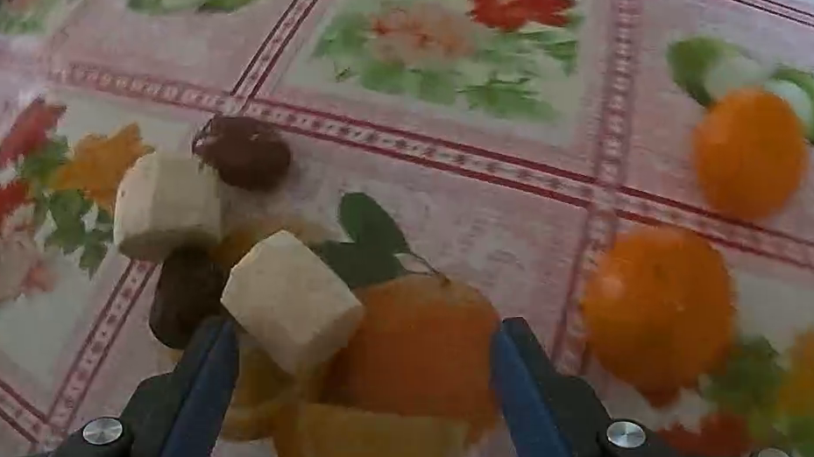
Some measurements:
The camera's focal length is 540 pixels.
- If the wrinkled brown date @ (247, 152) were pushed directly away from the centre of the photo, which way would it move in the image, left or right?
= left
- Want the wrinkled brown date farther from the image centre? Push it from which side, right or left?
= right
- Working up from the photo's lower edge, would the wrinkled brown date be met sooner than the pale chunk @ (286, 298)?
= no
